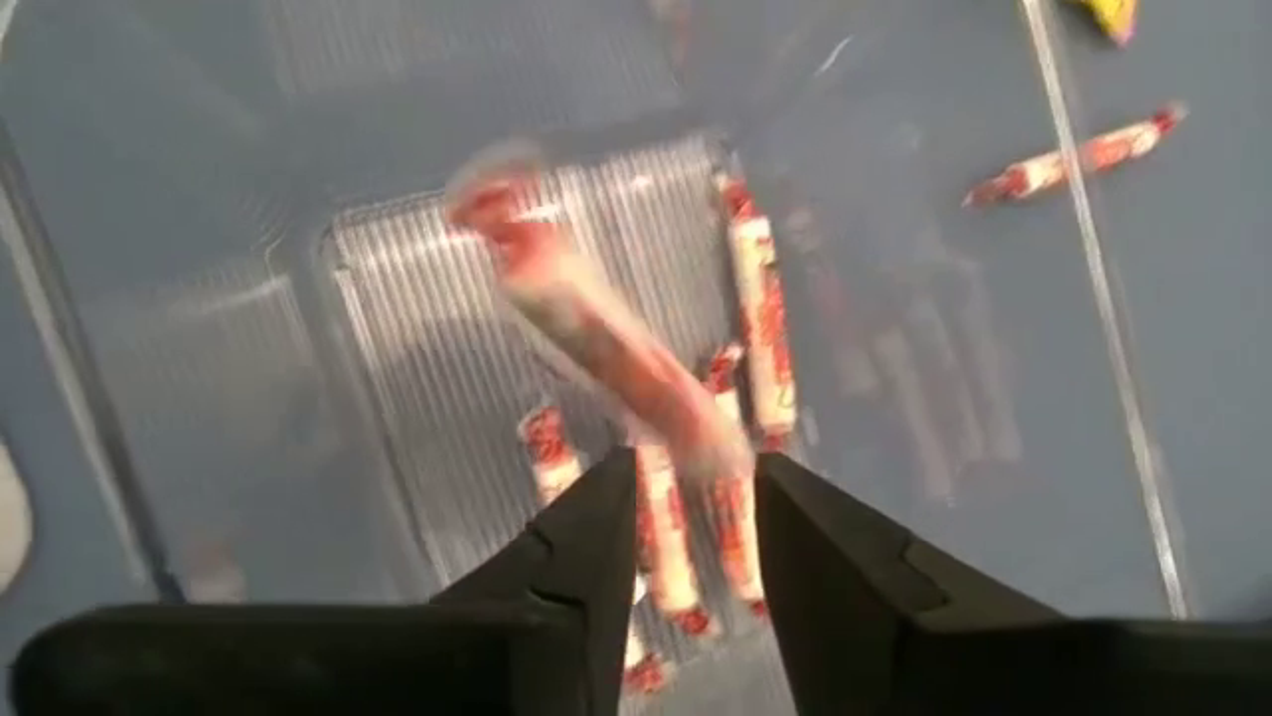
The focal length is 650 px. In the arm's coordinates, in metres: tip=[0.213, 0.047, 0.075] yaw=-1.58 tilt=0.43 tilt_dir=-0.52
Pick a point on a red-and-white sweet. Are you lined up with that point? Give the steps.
Red-and-white sweet: at (758, 277)
Spot straight below the gripper: (615, 426)
Offset right in the image ≈ 0.042 m
Offset up in the image ≈ 0.045 m
Image right, in the arm's axes = (cos(yaw), sin(yaw)) = (cos(-1.58), sin(-1.58)) = (-0.009, -1.000)
Image up, in the arm's axes = (-sin(yaw), cos(yaw)) = (1.000, -0.009)
Move = offset right × image right + offset up × image up = 0.042 × (-0.009, -1.000) + 0.045 × (1.000, -0.009) = (0.045, -0.042) m
New position = tip + move = (0.213, 0.047) + (0.045, -0.042) = (0.258, 0.005) m
Length of the move = √(0.045² + (-0.042)²) = 0.062 m
Lined up (within 0.02 m)? 0.062 ≥ 0.02, so no
